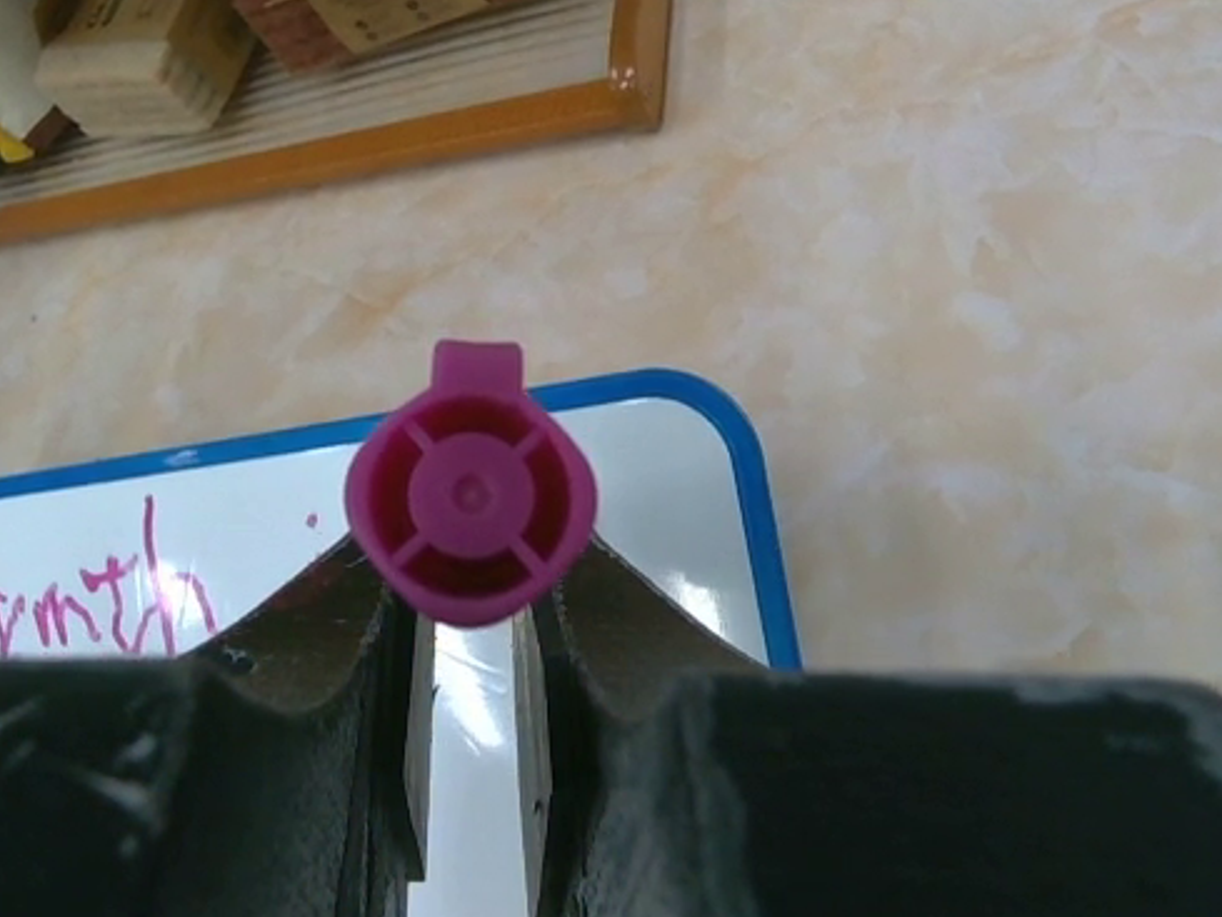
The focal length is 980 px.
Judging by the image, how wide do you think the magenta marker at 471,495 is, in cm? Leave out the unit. 1.7
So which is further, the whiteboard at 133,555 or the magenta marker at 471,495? whiteboard
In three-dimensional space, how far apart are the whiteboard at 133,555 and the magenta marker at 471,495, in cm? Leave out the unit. 20.2
